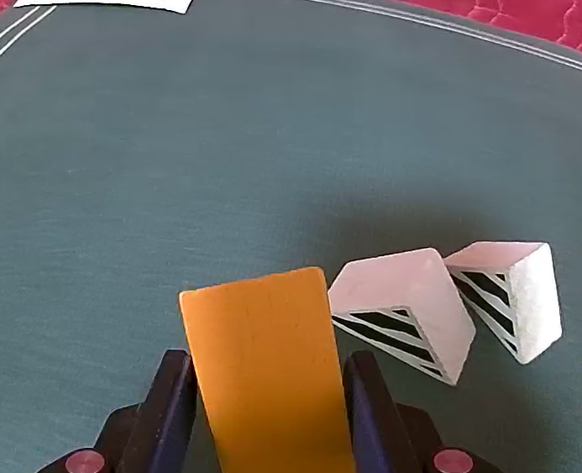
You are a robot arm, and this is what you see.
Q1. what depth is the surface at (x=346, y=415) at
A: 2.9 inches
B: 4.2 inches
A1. B

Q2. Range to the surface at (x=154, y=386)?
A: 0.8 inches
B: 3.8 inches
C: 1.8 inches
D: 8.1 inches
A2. B

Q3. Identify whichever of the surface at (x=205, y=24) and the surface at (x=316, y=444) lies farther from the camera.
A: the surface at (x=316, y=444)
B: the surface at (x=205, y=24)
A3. B

